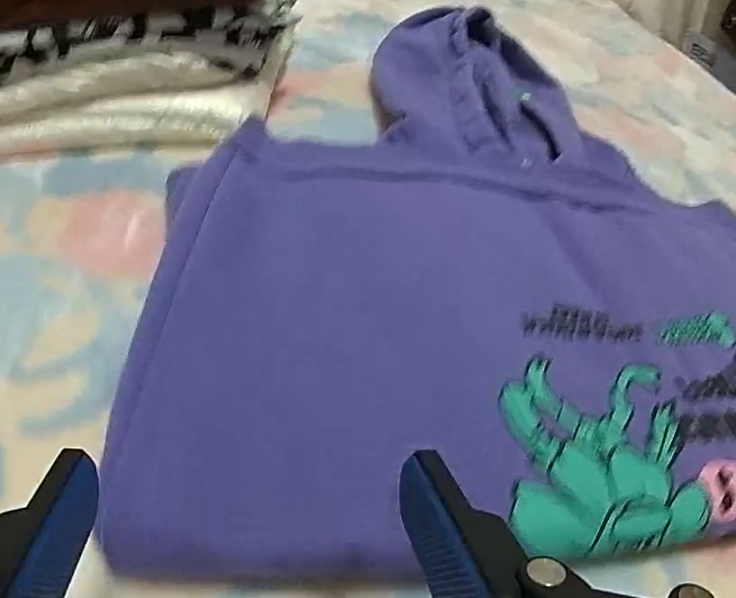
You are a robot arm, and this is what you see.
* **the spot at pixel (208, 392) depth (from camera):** 20.5 cm
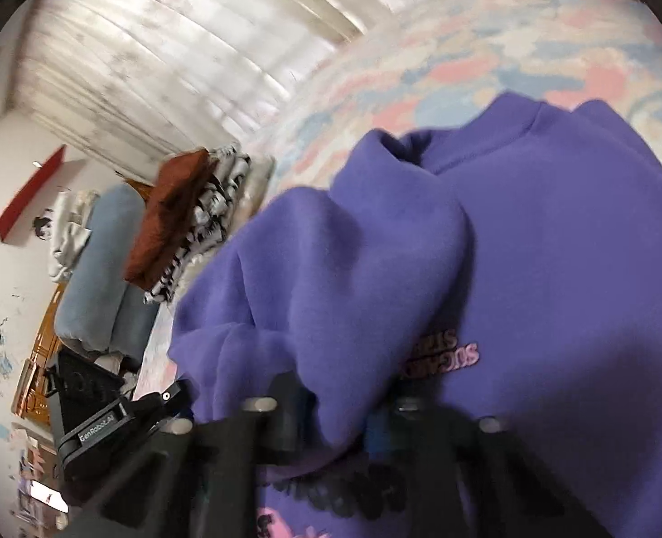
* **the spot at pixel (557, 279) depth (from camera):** 9.3 cm
